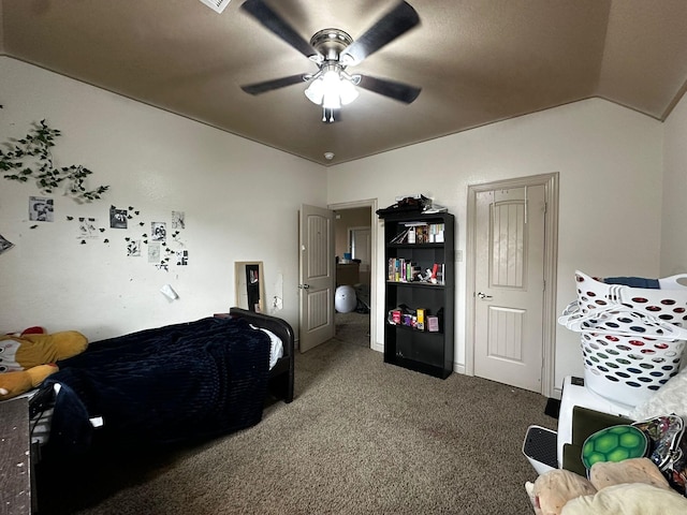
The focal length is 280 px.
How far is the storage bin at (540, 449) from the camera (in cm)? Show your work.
Edges: (538, 425), (538, 475)
True size ≈ 29.5 cm
Size in pixels = 475 − 425 = 50 px
Depth = focal length × true size ÷ size in pixels = 280 × 29.5 ÷ 50 = 165.2 cm
